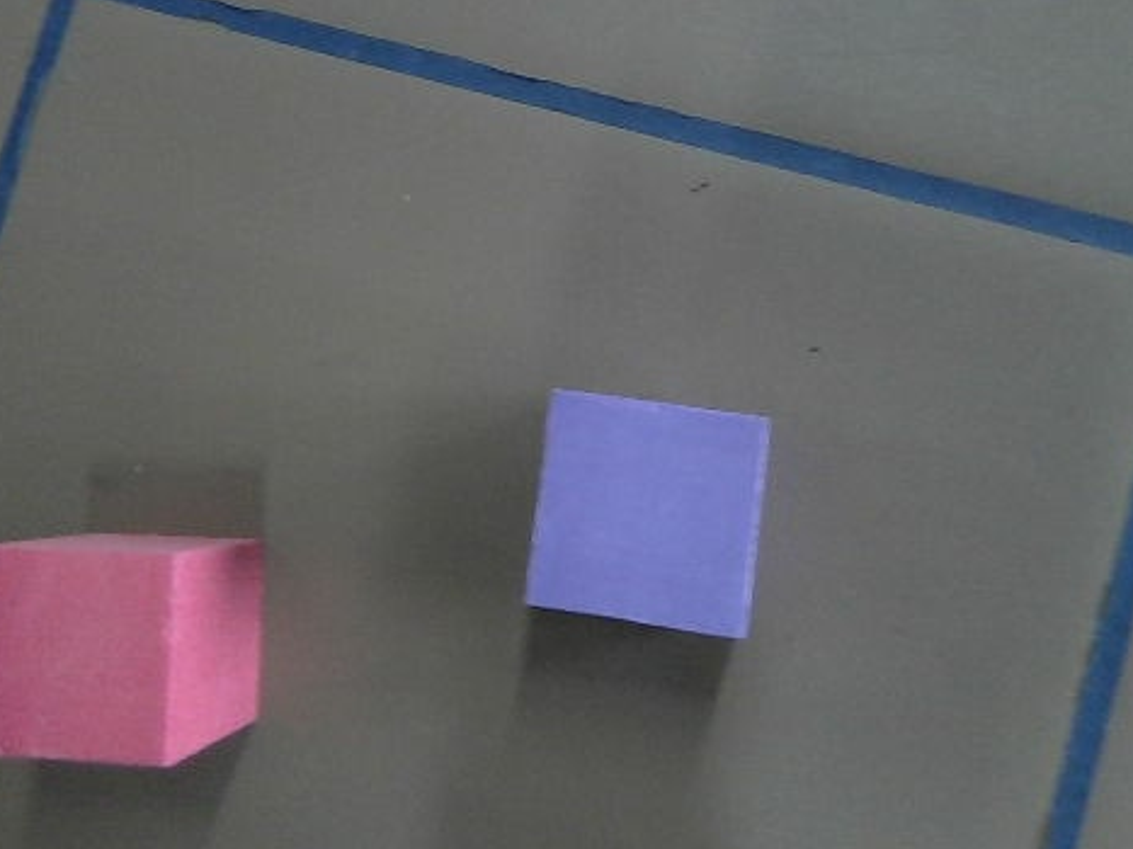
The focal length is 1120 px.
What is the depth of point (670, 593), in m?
0.300
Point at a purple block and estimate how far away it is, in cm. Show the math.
Pixel: (648, 486)
Edges: (539, 499), (758, 528)
Apparent span = √((758 - 539)² + (528 - 499)²) = 221 px
Actual span ≈ 6.0 cm
Depth = focal length × actual span / apparent span = 1120 × 6.0 / 221 = 30.4 cm
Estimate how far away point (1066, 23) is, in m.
0.359
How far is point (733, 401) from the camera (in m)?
0.362
